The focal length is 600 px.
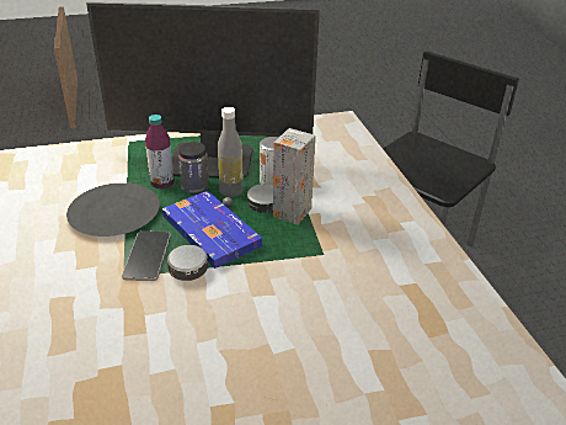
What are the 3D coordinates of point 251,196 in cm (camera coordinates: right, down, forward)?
(-7.7, -3.9, 145.7)

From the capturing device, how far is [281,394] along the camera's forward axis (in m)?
1.044

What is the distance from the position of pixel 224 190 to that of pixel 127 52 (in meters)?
0.421

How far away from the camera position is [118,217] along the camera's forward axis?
4.694 feet

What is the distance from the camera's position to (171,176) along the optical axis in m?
1.538

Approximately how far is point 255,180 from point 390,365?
25.88 inches

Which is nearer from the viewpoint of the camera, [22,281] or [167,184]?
[22,281]

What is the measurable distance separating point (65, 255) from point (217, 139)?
51.3cm

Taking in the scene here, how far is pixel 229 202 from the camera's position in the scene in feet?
4.798

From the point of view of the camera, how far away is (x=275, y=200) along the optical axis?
1.419 m

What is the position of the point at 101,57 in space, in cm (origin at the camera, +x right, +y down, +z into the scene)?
(-45.7, -39.0, 147.8)

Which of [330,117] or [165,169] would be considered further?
[330,117]

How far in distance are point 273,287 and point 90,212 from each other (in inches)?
20.18

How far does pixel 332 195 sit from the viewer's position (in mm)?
1530

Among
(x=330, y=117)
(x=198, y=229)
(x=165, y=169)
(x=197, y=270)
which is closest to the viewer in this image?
(x=197, y=270)

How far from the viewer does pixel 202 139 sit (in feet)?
5.303

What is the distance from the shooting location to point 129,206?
1468 millimetres
